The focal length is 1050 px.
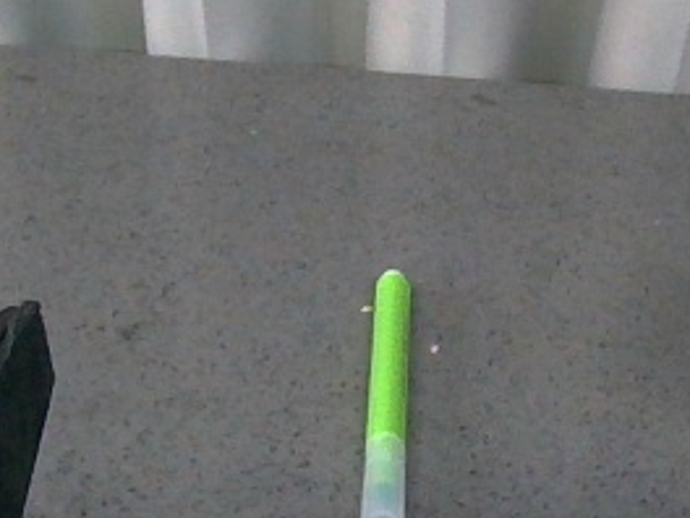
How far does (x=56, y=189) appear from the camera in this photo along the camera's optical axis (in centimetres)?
55.4

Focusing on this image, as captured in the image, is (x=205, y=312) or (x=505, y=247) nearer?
(x=205, y=312)

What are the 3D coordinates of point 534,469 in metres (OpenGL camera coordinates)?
(0.074, -0.081, -0.419)

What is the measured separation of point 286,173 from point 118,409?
0.599 ft

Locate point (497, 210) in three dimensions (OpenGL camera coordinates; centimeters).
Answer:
(8.1, 2.6, -55.2)

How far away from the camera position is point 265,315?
482 millimetres

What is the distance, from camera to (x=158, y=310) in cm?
48.3

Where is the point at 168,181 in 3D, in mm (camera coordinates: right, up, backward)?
(-95, 42, -563)

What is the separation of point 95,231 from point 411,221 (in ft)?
0.526

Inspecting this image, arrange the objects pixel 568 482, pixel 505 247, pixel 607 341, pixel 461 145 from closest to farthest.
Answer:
pixel 568 482, pixel 607 341, pixel 505 247, pixel 461 145

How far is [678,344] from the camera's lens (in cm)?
47.8

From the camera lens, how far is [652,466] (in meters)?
0.422

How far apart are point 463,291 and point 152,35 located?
0.297m

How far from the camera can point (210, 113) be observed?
2.030 feet

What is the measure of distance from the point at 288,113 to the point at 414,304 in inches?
7.14

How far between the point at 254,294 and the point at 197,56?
0.233 meters

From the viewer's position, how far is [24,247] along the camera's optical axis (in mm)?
516

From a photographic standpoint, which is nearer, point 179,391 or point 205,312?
point 179,391

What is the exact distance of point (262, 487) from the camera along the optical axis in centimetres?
40.8

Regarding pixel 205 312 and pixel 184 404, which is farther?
pixel 205 312

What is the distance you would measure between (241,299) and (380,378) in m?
0.085

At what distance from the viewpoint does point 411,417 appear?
439mm

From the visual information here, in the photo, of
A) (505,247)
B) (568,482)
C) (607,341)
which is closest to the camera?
(568,482)
